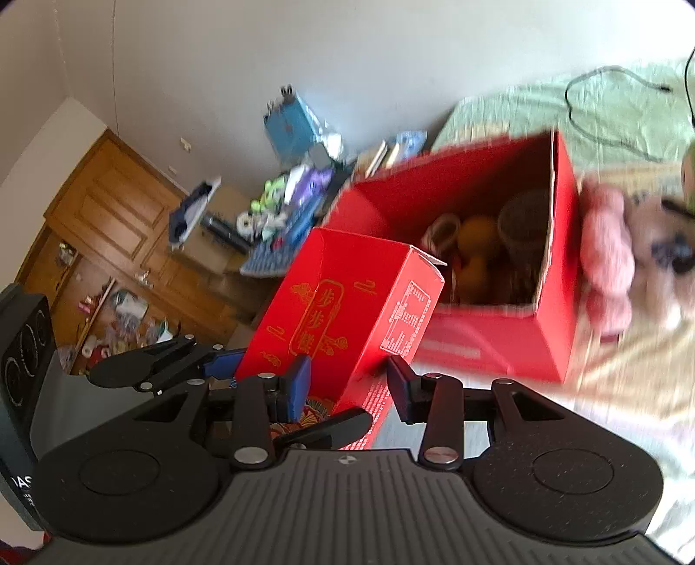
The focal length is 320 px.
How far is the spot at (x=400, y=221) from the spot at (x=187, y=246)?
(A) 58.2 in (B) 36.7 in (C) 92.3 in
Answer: (B) 36.7 in
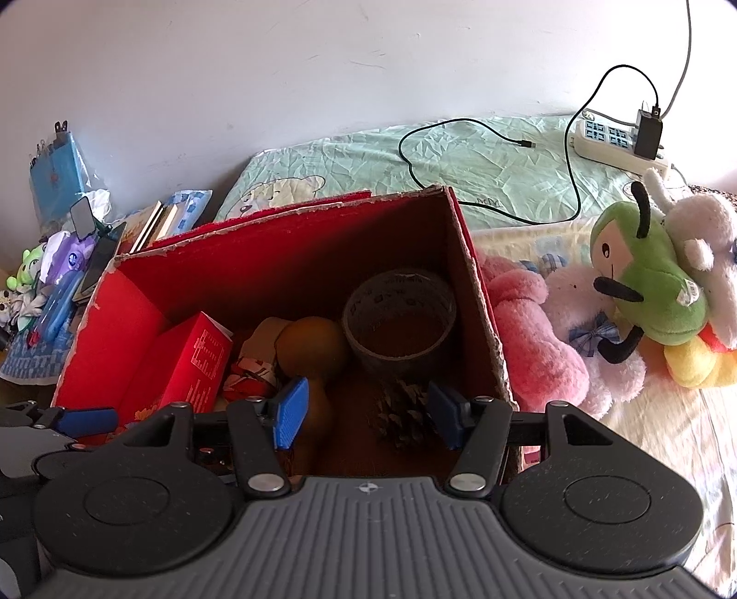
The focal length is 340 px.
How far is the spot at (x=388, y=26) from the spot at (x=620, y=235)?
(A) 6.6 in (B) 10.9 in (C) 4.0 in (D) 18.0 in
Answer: (D) 18.0 in
